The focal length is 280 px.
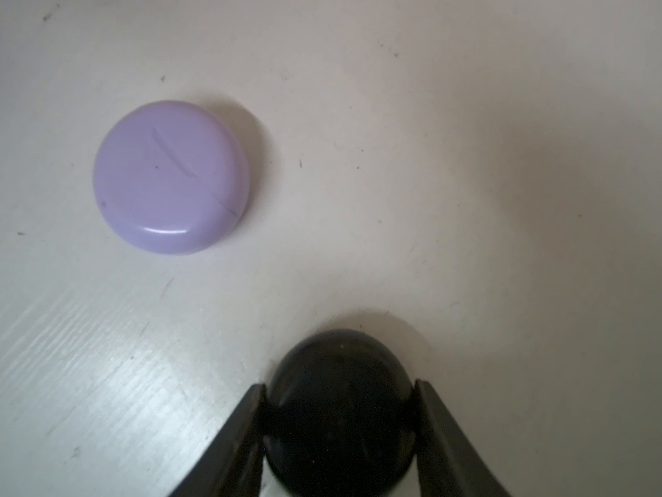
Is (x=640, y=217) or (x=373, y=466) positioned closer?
(x=373, y=466)

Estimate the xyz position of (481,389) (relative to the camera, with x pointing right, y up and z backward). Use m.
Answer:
(0.056, -0.049, -0.102)

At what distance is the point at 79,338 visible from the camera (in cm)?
10.2

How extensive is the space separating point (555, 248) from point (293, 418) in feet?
0.37

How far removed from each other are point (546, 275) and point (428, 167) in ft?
0.20

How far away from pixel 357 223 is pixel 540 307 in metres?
0.08

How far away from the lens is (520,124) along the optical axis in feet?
0.37

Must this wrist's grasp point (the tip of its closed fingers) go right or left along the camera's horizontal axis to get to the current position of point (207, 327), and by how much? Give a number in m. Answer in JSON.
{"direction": "left", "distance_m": 0.047}

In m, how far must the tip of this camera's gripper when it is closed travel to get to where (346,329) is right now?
0.02

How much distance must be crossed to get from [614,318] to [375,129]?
116mm

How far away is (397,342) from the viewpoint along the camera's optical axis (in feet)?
0.34

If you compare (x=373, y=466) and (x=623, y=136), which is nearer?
(x=373, y=466)

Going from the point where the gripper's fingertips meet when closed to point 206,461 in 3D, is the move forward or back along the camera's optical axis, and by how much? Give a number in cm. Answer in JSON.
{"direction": "back", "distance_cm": 3.2}

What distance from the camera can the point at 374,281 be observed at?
10.5 cm

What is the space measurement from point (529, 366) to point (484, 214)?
5.6 centimetres

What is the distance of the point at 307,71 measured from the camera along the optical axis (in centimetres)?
11.4

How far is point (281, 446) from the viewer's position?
6.9 centimetres

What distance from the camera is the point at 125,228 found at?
0.295 feet

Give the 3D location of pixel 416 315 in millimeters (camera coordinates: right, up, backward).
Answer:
(33, -24, -105)

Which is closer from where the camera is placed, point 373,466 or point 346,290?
point 373,466

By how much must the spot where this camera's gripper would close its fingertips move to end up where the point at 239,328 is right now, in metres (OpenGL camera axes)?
(-0.035, 0.021, -0.008)

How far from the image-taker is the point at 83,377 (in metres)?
0.10

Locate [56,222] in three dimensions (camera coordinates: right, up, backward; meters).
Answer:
(-0.102, 0.009, -0.106)

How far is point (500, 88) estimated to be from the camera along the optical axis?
116 mm
